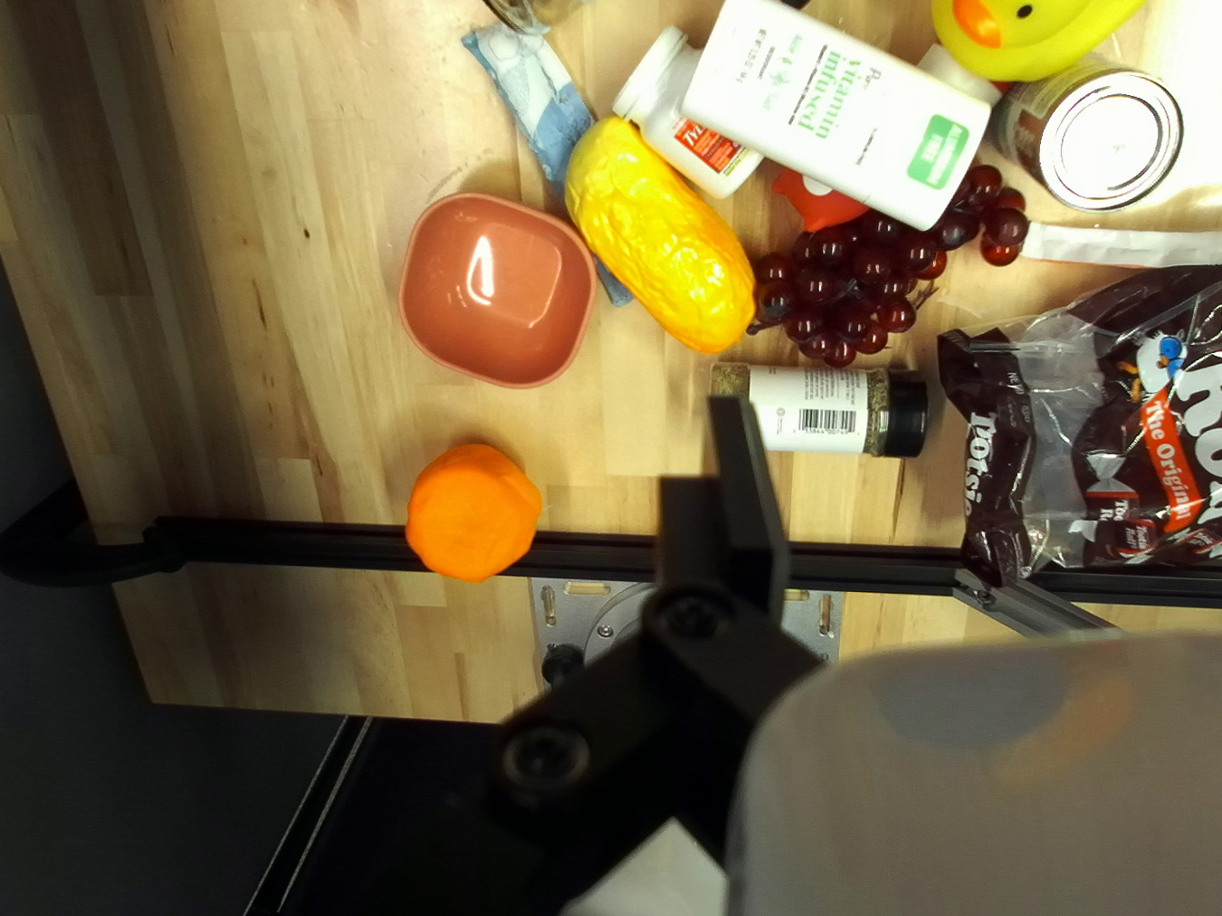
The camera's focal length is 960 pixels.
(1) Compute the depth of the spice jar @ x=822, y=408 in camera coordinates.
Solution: 46.8 cm.
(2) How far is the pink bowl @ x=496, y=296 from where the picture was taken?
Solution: 49.6 cm.
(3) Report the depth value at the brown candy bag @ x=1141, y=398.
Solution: 44.0 cm.
